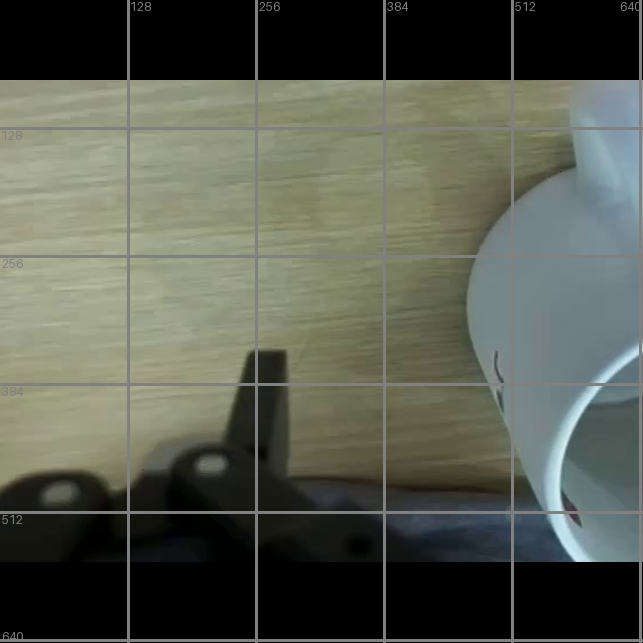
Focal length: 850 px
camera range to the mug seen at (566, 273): 224 millimetres
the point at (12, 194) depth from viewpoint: 283 millimetres
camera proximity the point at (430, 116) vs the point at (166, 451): the point at (430, 116)
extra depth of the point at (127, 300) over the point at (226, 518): 195 millimetres
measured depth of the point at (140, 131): 273 millimetres
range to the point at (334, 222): 286 millimetres
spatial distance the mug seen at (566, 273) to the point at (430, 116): 76 millimetres
